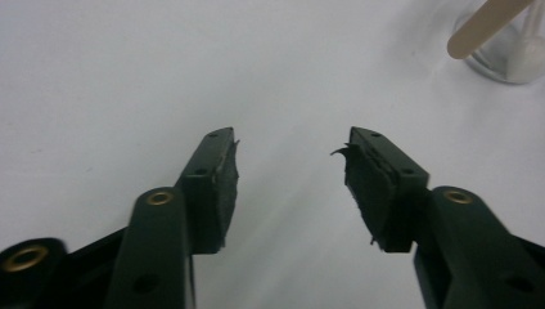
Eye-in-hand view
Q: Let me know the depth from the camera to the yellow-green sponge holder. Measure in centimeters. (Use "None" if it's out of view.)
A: None
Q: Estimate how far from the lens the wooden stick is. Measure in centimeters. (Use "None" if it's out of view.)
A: 15.9 centimetres
